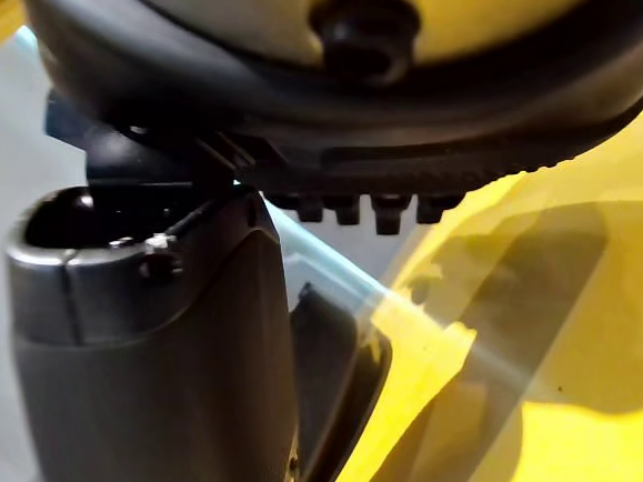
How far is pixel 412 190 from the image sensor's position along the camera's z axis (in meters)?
0.075

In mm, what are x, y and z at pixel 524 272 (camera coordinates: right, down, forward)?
(73, 11, 116)

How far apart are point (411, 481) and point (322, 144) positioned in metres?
0.110

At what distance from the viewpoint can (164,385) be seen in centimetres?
4.8

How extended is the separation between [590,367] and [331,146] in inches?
3.60

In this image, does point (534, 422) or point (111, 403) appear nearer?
point (111, 403)

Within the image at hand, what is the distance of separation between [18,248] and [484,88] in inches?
2.63

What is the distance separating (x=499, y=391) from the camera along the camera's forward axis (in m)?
0.101

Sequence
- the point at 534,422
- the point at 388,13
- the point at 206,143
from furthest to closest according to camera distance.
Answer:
1. the point at 534,422
2. the point at 206,143
3. the point at 388,13

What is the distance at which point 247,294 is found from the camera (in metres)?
0.057

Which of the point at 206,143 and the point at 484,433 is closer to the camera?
the point at 206,143

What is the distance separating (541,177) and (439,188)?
10.3cm

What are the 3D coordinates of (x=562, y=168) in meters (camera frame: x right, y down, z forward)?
(0.111, -0.033, 0.148)

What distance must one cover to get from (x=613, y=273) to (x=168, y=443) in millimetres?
132

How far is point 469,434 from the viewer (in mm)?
102

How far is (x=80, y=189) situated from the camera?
0.215ft

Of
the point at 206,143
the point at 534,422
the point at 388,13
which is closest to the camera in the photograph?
the point at 388,13

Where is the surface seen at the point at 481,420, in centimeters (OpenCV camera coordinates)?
(5.0, 5.6, 10.1)

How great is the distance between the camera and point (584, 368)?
8.8 centimetres

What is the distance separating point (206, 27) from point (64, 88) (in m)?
0.032

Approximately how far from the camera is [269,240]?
0.067m

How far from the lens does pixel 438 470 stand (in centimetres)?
10.3

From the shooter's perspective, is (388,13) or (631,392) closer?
(388,13)
